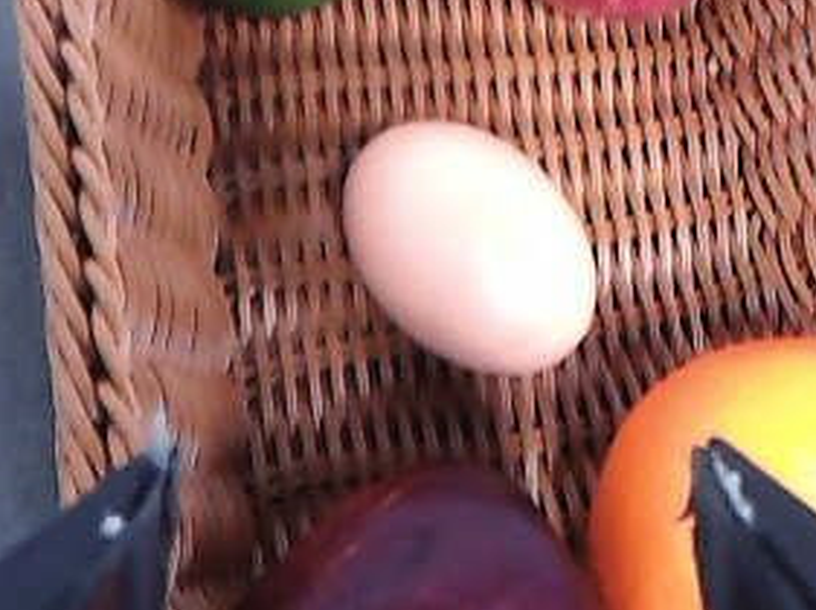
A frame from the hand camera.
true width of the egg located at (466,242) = 0.06 metres.
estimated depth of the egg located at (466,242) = 0.26 metres.
